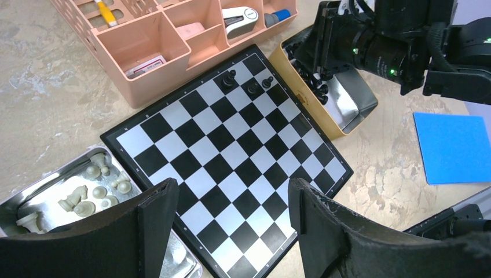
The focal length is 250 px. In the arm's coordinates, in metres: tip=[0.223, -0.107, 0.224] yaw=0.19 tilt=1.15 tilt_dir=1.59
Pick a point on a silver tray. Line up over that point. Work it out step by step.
Silver tray: at (36, 200)
Spot straight below the gripper: (189, 200)
Gap right in the picture ~ -0.168 m
Gap up in the picture ~ -0.003 m
Picture right, in the arm's axes = (cos(yaw), sin(yaw)) = (cos(0.19), sin(0.19)) = (0.982, 0.189)
Picture up, in the arm's axes = (-sin(yaw), cos(yaw)) = (-0.189, 0.982)
Move = gap right * picture right + gap up * picture up = -0.168 * (0.982, 0.189) + (-0.003) * (-0.189, 0.982) = (-0.164, -0.035) m
Target = tip + move = (0.223, -0.107) + (-0.164, -0.035) = (0.059, -0.142) m
Distance to move = sqrt((-0.164)**2 + (-0.035)**2) = 0.168 m
Lined up before the move (within 0.02 m)? 0.168 >= 0.02, so no
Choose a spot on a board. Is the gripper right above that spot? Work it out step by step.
Board: at (226, 139)
Spot straight below the gripper: (189, 200)
Gap right in the picture ~ 0.046 m
Gap up in the picture ~ 0.088 m
Picture right, in the arm's axes = (cos(yaw), sin(yaw)) = (cos(0.19), sin(0.19)) = (0.982, 0.189)
Picture up, in the arm's axes = (-sin(yaw), cos(yaw)) = (-0.189, 0.982)
Move = gap right * picture right + gap up * picture up = 0.046 * (0.982, 0.189) + 0.088 * (-0.189, 0.982) = (0.029, 0.095) m
Target = tip + move = (0.223, -0.107) + (0.029, 0.095) = (0.252, -0.012) m
Distance to move = sqrt(0.029**2 + 0.095**2) = 0.099 m
Lined up (within 0.02 m)? 0.099 >= 0.02, so no
